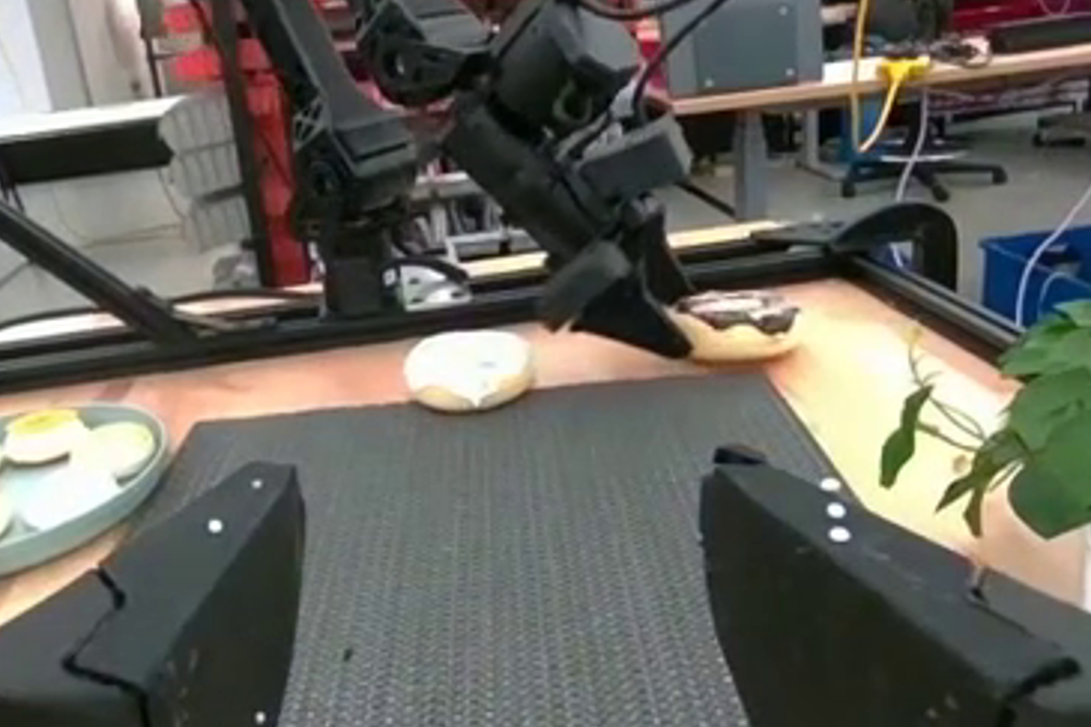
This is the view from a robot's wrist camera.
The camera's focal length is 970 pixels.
Prompt: What's the white donut at (467, 369)'s width? A rough figure will do. Write numbers in words.
Response: Eight centimetres

Prompt: If I'm looking through this camera, how far away is the white donut at (467, 369)? A rough figure will do. Write numbers in words.
Response: Fifty-eight centimetres

